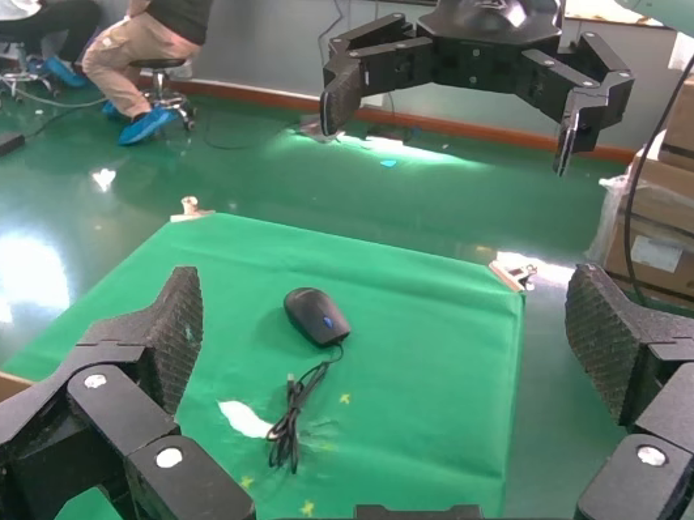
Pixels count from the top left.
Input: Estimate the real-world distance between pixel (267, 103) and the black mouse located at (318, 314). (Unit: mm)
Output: 2604 millimeters.
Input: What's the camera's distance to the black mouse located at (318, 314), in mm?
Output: 763 millimeters.
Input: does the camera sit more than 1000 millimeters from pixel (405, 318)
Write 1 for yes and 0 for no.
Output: 0
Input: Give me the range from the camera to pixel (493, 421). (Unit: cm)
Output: 65.5 centimeters.
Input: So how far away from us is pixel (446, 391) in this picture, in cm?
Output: 68.9 centimeters.
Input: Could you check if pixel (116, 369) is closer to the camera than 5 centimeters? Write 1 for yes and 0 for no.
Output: 0
